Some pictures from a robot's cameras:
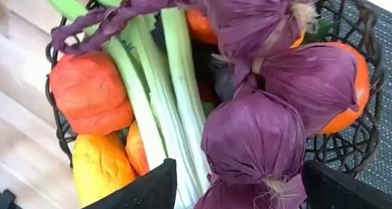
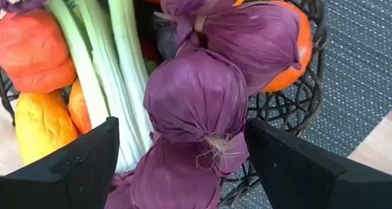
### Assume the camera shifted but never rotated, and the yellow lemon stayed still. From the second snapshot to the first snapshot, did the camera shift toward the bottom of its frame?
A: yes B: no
B

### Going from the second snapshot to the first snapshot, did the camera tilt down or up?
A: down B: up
B

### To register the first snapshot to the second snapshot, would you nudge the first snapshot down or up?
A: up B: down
A

